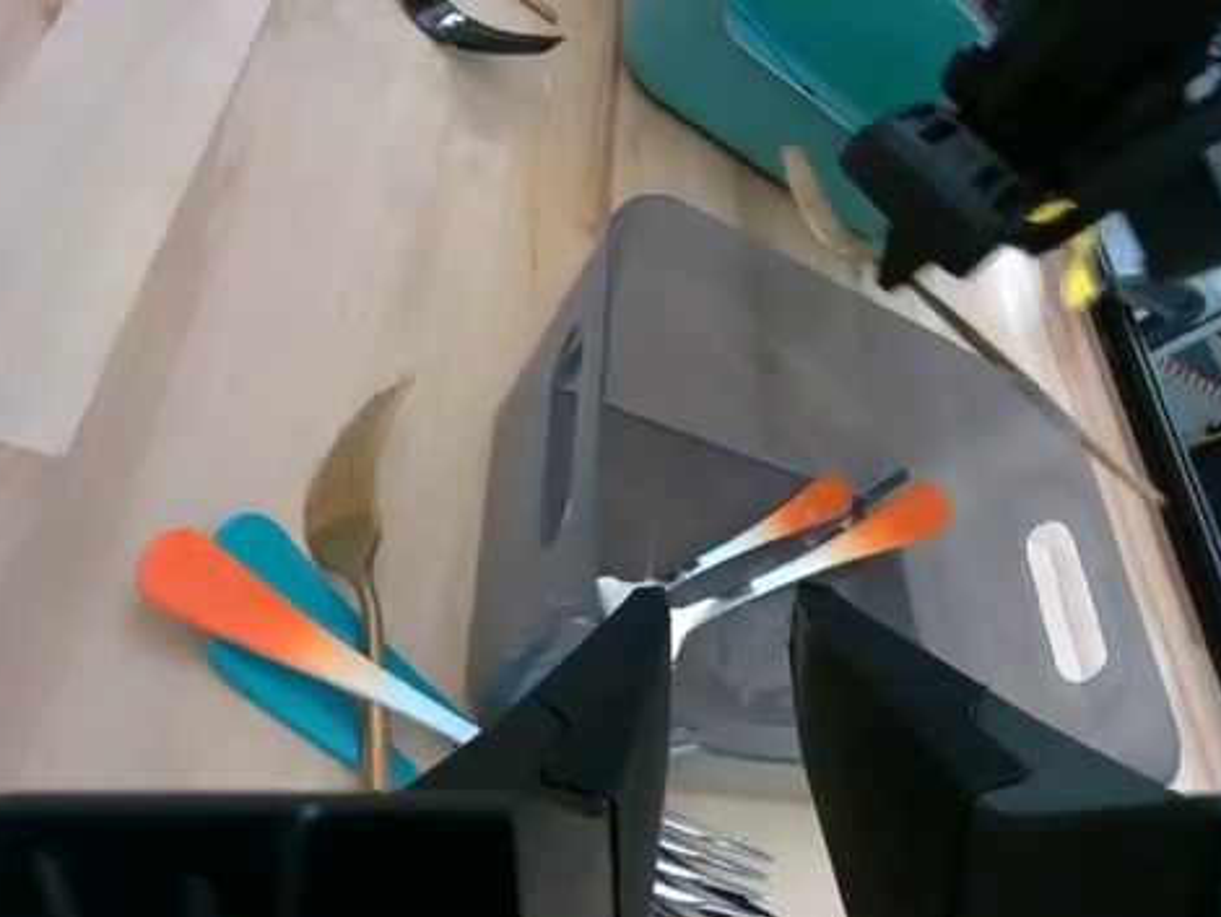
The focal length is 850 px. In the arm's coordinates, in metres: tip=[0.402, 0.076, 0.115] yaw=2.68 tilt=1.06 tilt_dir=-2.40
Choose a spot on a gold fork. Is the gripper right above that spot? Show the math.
Gold fork: pixel (339, 515)
Where the gripper would land: (410, 806)
Offset right in the image ≈ -0.033 m
Offset up in the image ≈ 0.064 m
Image right, in the arm's axes = (cos(yaw), sin(yaw)) = (cos(2.68), sin(2.68)) = (-0.895, 0.445)
Image up, in the arm's axes = (-sin(yaw), cos(yaw)) = (-0.445, -0.895)
Move = offset right × image right + offset up × image up = -0.033 × (-0.895, 0.445) + 0.064 × (-0.445, -0.895) = (0.001, -0.072) m
New position = tip + move = (0.402, 0.076) + (0.001, -0.072) = (0.403, 0.004) m
Length of the move = √(0.001² + (-0.072)²) = 0.072 m
Lined up (within 0.02 m)? 0.072 ≥ 0.02, so no
